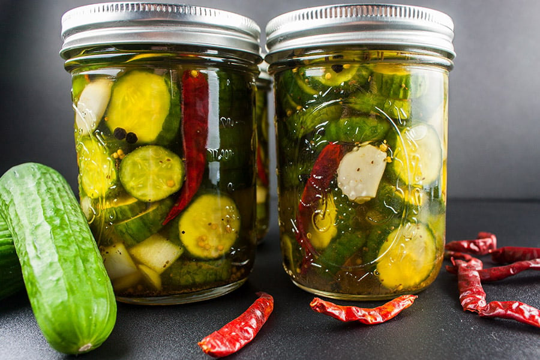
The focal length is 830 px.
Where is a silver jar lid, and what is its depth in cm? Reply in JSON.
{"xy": [361, 29], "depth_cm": 35.3}
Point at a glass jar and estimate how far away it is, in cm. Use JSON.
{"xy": [166, 144], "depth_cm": 36.2}
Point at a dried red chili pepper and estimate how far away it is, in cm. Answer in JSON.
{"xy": [193, 136], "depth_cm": 36.7}
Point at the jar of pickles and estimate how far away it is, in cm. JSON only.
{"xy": [362, 146], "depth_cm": 35.9}
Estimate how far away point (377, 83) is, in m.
0.357
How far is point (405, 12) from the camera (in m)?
0.355
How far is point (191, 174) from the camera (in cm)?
36.7
